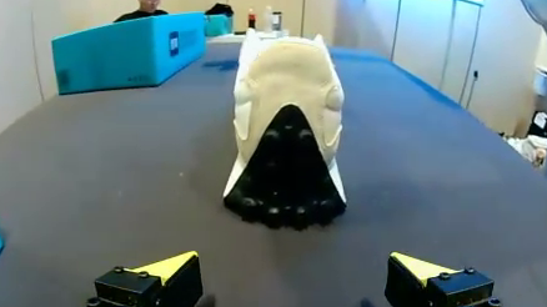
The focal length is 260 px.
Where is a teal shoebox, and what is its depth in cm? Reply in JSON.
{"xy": [141, 51], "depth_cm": 41.5}
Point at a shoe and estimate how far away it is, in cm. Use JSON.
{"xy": [286, 182], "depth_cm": 16.8}
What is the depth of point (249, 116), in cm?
16.0
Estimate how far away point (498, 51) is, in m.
1.859
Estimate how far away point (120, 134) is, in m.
0.285
